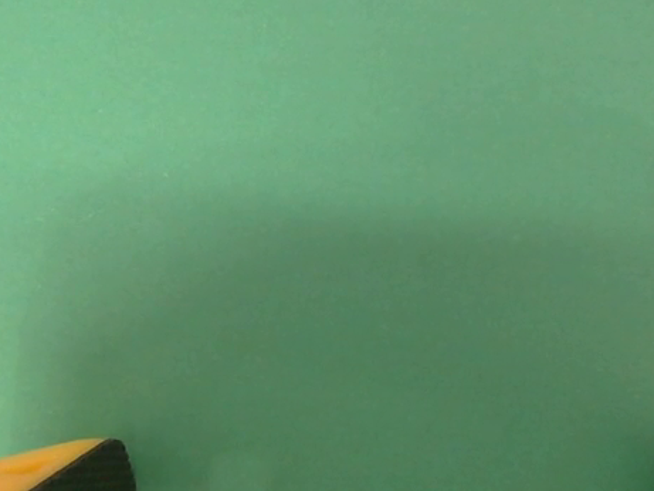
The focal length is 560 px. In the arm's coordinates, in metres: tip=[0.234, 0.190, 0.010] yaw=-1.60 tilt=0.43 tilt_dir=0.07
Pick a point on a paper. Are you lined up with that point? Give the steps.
Paper: at (393, 205)
Where the gripper would land: (400, 465)
Offset right in the picture ~ -0.001 m
Offset up in the picture ~ 0.044 m
Picture right, in the arm's axes = (cos(yaw), sin(yaw)) = (cos(-1.60), sin(-1.60)) = (-0.029, -1.000)
Picture up, in the arm's axes = (-sin(yaw), cos(yaw)) = (1.000, -0.029)
Move = offset right * picture right + offset up * picture up = -0.001 * (-0.029, -1.000) + 0.044 * (1.000, -0.029) = (0.044, 0.000) m
Target = tip + move = (0.234, 0.190) + (0.044, 0.000) = (0.278, 0.190) m
Length of the move = sqrt(0.044**2 + 0.000**2) = 0.044 m
Lined up (within 0.02 m)? 0.044 >= 0.02, so no
